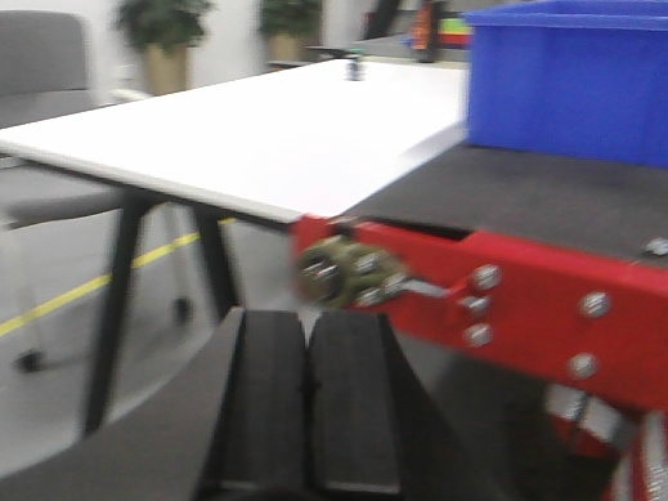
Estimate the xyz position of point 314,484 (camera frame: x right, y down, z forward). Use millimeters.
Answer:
(-2, 29, 80)

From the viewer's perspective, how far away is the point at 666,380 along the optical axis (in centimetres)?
51.2

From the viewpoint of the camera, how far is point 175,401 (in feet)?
0.29

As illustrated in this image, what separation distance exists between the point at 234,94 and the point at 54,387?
95.1 centimetres

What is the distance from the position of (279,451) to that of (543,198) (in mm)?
654

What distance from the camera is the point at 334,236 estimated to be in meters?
0.62

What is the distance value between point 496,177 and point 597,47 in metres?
0.20

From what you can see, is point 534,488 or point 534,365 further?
point 534,488

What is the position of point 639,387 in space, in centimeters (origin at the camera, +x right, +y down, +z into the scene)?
(23.9, 10.7, 52.6)

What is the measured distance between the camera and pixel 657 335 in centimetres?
50.7

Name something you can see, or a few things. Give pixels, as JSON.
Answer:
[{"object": "grey chair", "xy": [14, 80]}]

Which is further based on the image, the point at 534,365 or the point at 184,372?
the point at 534,365

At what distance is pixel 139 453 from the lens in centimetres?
7.5

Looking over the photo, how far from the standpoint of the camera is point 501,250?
557 mm

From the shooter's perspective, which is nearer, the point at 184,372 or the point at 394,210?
the point at 184,372

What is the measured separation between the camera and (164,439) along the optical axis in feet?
0.26

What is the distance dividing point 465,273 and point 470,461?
480 millimetres

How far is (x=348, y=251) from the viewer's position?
0.57m
